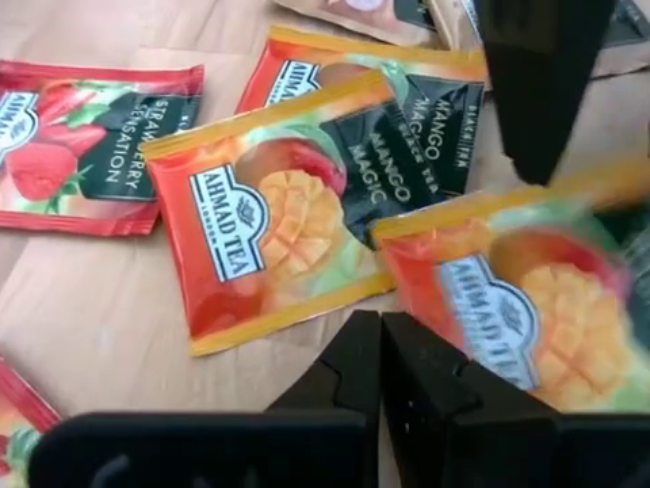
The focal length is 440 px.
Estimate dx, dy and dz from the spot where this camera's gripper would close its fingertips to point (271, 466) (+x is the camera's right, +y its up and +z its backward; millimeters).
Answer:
(-18, 1, 71)

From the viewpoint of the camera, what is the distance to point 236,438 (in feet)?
0.120

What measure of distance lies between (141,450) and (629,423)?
1.60 inches

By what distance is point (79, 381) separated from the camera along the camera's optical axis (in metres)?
0.130

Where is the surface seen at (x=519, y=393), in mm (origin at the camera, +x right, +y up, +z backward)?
(29, -22, -64)

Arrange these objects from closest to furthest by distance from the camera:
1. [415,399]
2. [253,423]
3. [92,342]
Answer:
[253,423]
[415,399]
[92,342]

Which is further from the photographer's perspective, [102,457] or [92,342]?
[92,342]

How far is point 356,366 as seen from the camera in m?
0.073

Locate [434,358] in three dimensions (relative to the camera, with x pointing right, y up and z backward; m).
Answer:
(0.019, -0.020, -0.076)

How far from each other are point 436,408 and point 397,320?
1.33 inches

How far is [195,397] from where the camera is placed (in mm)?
125

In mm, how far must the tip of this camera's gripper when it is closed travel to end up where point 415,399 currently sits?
35

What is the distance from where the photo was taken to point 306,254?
5.34 inches

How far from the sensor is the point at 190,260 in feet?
0.449

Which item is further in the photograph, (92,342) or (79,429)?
(92,342)

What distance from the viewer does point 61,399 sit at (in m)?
0.128

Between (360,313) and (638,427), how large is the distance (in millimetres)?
68

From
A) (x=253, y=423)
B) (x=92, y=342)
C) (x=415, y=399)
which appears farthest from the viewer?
(x=92, y=342)

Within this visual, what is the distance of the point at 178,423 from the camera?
0.119 feet

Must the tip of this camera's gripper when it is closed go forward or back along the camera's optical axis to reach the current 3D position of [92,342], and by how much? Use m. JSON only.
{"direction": "forward", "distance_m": 0.027}

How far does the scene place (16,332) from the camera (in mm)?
138

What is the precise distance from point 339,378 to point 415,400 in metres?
0.015

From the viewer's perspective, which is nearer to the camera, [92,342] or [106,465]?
[106,465]

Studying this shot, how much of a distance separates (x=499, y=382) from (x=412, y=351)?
0.054 feet

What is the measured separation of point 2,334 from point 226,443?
0.137m

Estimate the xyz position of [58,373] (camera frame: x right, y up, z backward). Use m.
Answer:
(-0.078, -0.038, -0.131)
